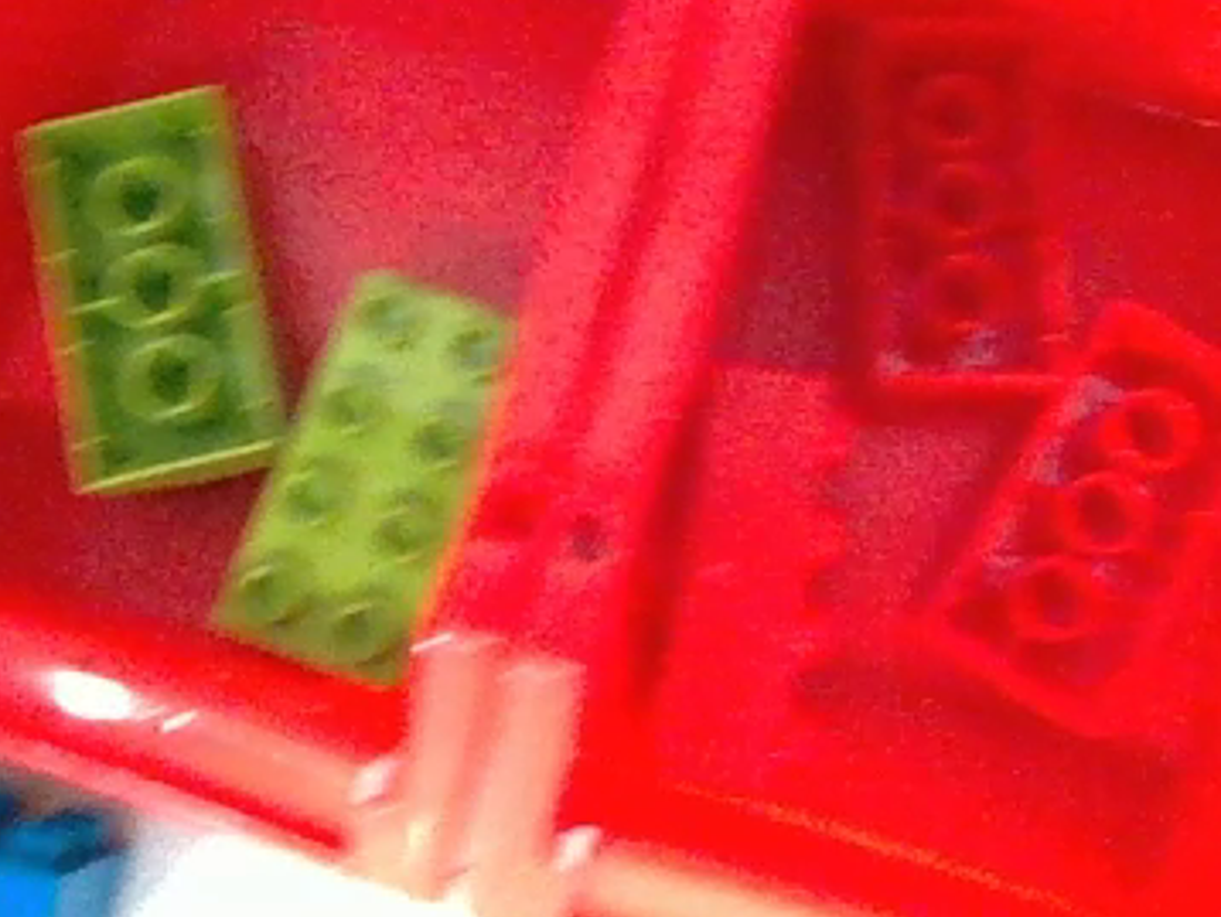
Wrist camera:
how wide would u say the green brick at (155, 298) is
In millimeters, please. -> Around 34 millimeters across.
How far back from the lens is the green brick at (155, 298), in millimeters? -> 227 millimeters, roughly.
